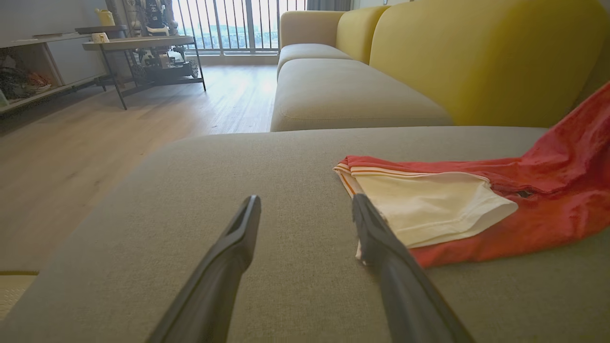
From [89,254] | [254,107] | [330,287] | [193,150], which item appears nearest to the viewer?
[330,287]

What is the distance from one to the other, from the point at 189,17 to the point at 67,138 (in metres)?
2.92

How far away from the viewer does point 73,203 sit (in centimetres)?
88.1

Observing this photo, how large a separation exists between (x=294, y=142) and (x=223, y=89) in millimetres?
2165

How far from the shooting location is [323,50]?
76.66 inches

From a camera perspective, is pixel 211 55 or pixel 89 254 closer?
pixel 89 254

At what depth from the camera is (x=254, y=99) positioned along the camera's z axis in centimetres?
200.0

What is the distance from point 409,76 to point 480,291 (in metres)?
1.06

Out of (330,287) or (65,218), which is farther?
(65,218)

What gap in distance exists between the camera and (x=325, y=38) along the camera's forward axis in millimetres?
2564

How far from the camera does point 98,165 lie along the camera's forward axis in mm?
1105

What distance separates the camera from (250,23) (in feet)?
11.22

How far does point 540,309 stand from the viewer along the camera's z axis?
189 mm

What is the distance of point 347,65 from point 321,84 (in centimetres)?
51.3

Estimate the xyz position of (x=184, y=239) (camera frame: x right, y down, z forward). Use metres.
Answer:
(-0.127, 0.061, 0.242)

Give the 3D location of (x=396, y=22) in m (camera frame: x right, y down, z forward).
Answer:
(0.471, -0.825, 1.180)

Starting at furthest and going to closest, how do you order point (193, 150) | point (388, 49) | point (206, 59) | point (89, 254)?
point (206, 59) → point (388, 49) → point (193, 150) → point (89, 254)

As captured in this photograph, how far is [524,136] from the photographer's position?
0.46m

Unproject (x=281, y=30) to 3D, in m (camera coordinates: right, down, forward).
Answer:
(-0.266, -1.700, 2.586)

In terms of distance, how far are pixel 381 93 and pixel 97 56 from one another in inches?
106.13

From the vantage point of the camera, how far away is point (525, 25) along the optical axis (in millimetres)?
555

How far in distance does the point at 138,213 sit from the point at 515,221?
0.43 meters

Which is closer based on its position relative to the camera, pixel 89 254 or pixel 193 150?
pixel 89 254
